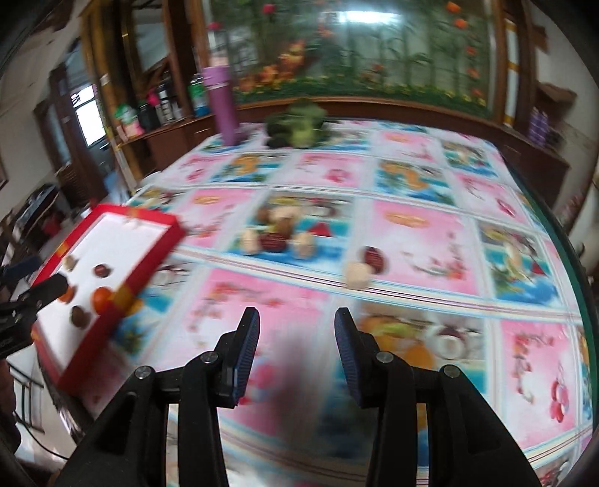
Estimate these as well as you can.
Under 4 in from the camera, the tabletop at pixel (412, 240)? Return a boolean.
false
Under 5 in from the camera, point (316, 199)? Return a boolean.
false
Under 10 in from the camera, point (255, 169)? Return a boolean.
false
Under 3.9 in from the camera, the loose fruits at pixel (279, 232)? Return a boolean.
false
Under 6 in from the camera, point (208, 239)? Return a boolean.
false
Under 3 in from the camera, point (241, 440)? Return a boolean.
false
Please compare point (132, 120) and point (252, 407) and say which is nearer to the camera.
point (252, 407)
